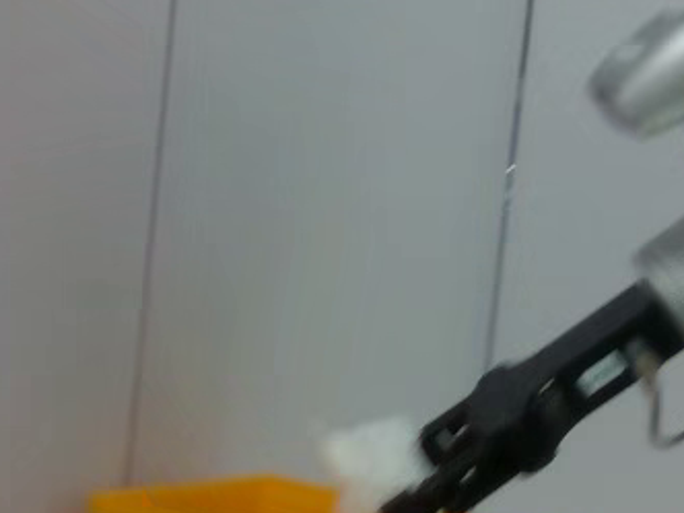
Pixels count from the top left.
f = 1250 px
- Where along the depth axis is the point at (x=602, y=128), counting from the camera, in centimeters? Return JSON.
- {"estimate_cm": 95.1}
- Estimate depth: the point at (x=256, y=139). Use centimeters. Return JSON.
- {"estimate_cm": 71.0}
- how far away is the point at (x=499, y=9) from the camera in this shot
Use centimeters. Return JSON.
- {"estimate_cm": 94.8}
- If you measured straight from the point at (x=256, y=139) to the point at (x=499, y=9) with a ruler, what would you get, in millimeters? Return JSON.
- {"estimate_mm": 310}
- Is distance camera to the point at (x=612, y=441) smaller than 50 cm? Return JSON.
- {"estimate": false}
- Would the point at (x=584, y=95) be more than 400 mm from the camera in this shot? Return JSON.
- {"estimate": true}
